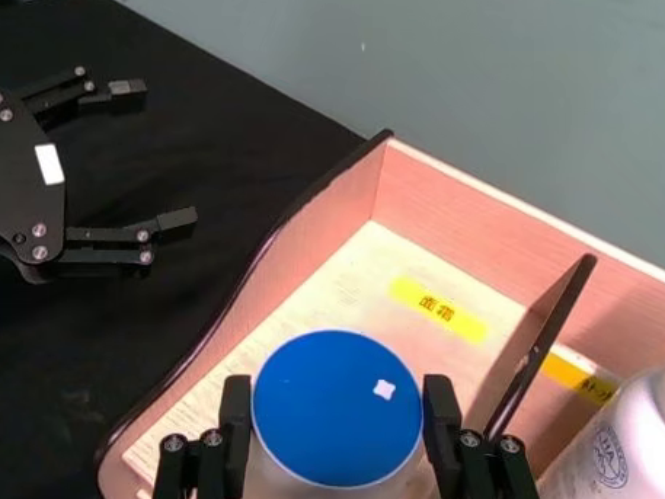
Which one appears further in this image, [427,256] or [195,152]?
[195,152]

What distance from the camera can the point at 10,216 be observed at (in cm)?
23.0

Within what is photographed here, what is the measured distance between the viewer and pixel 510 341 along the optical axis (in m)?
0.271

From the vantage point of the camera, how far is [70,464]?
11.48 inches

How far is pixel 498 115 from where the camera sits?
42.5 cm

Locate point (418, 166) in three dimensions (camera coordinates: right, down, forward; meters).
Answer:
(0.041, -0.040, 0.277)

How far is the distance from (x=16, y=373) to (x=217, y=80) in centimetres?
33.9

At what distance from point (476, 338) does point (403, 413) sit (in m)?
0.118

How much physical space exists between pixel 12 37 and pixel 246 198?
1.180 feet

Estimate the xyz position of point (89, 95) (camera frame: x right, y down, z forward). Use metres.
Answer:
(-0.119, -0.076, 0.272)

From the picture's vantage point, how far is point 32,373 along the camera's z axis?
0.324 metres

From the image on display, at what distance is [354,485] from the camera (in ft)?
0.492

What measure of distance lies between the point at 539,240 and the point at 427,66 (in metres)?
0.229

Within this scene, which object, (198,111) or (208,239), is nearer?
(208,239)

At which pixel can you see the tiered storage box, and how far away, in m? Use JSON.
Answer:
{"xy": [460, 218], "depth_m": 0.279}

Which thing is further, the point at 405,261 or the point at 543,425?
the point at 405,261

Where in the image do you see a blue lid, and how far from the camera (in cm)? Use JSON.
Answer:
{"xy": [336, 410], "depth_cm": 16.0}

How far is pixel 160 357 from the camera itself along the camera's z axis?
34.0 centimetres

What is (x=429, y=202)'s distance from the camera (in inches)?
11.20
